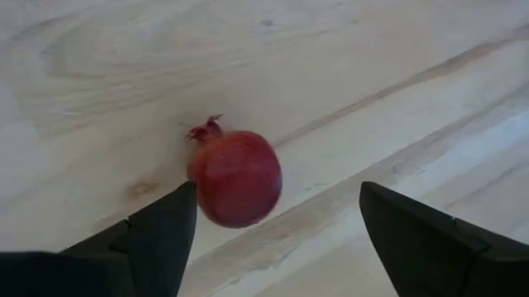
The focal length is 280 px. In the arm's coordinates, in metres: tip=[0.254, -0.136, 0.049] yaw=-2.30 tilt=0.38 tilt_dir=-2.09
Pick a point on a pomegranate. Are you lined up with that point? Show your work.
Pomegranate: at (234, 166)
Going straight down, the gripper lands at: (259, 175)
Offset right in the picture ≈ -0.011 m
Offset up in the picture ≈ 0.005 m
Picture right, in the arm's axes = (cos(yaw), sin(yaw)) = (cos(-2.30), sin(-2.30)) = (-0.666, -0.746)
Picture up, in the arm's axes = (-sin(yaw), cos(yaw)) = (0.746, -0.666)
Move = offset right × picture right + offset up × picture up = -0.011 × (-0.666, -0.746) + 0.005 × (0.746, -0.666) = (0.011, 0.005) m
New position = tip + move = (0.254, -0.136) + (0.011, 0.005) = (0.265, -0.131) m
Length of the move = √(0.011² + 0.005²) = 0.012 m
Lined up (within 0.02 m)? 0.012 < 0.02, so yes
